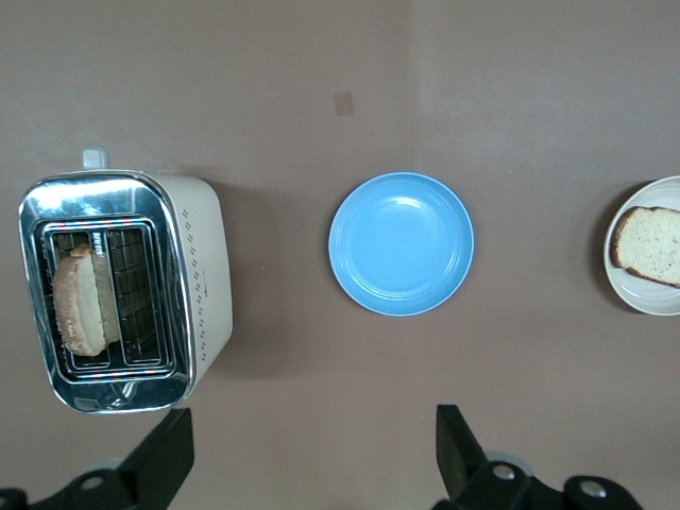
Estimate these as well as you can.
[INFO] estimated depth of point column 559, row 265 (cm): 60
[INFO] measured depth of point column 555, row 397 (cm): 63
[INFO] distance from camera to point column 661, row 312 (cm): 59
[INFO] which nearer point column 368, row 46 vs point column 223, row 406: point column 368, row 46
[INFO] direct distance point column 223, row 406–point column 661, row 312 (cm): 66
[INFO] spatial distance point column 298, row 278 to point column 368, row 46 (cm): 33
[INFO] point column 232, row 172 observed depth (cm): 56
